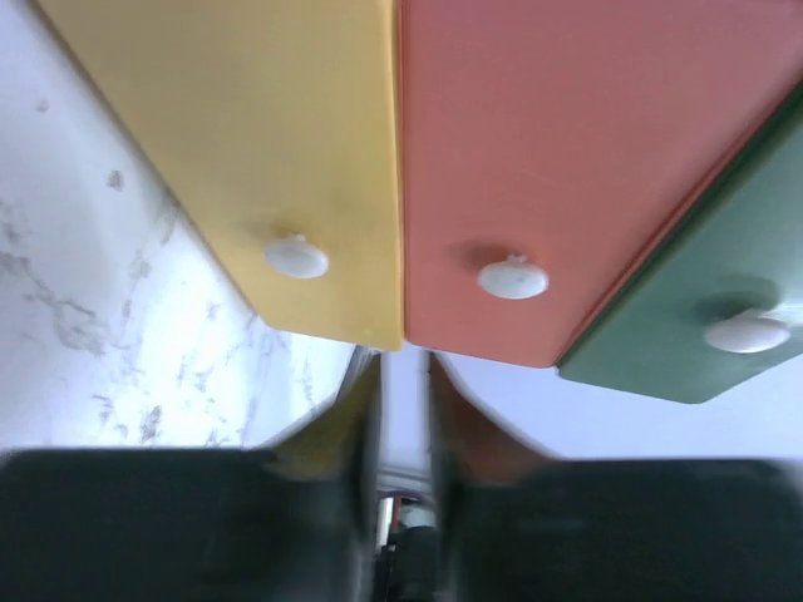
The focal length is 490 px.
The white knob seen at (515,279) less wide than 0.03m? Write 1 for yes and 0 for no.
1
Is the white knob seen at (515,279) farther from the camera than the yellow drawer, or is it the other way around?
The white knob sits farther back.
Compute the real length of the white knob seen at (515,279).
Approximately 0.021m.
